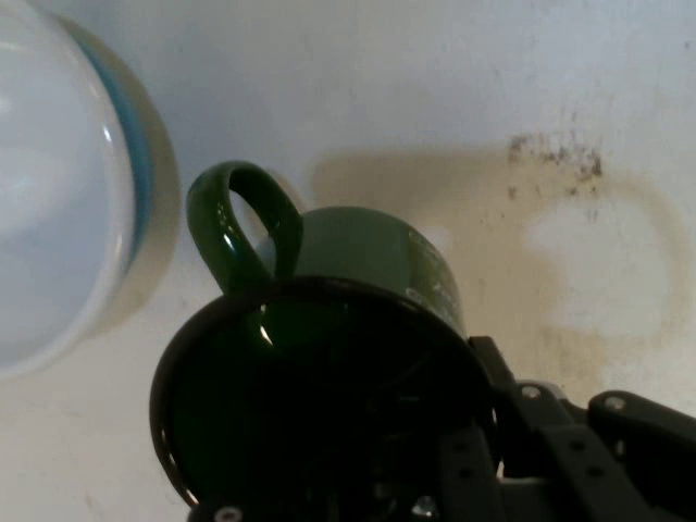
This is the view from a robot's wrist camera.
Query: the surface at (132,133) further from lens than the surface at (52,464)
Write 1 for yes and 0 for no.
Result: 0
Query: I want to know how far the bowl at (65,185) is from the camera.
Result: Depth: 0.275 m.
Query: What's the 3D distance the surface at (413,187) to the bowl at (65,185)?
Result: Looks like 0.144 m.
Query: Quick check: how far is the surface at (484,206) from the surface at (132,133)?
Result: approx 0.140 m
Query: Less than 0.6 m between the lens and the surface at (656,201)? Write 1 for yes and 0 for no.
Result: 1
